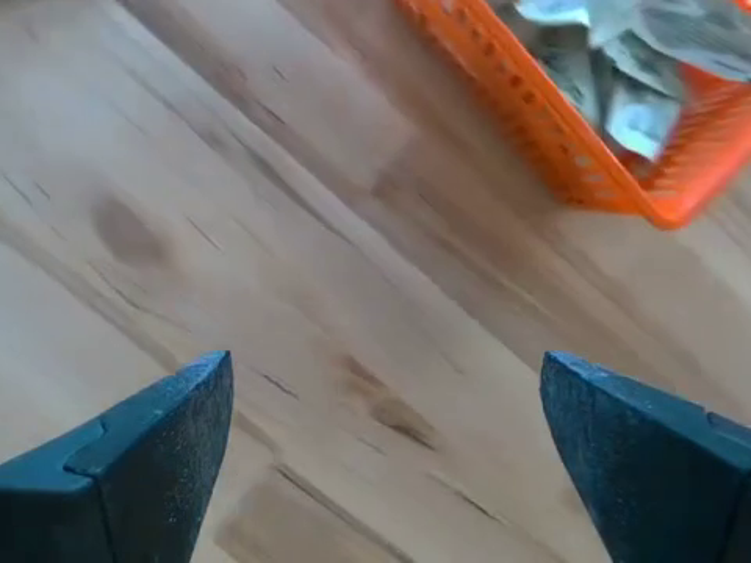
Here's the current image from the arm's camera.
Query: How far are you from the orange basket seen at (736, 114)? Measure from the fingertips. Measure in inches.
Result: Something like 6.8 in.
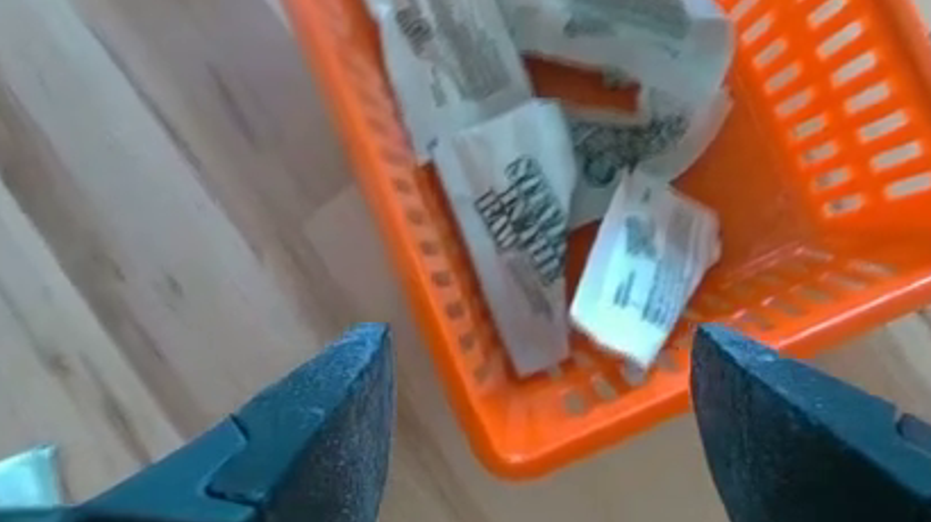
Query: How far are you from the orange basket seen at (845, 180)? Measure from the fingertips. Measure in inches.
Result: Something like 4.2 in.
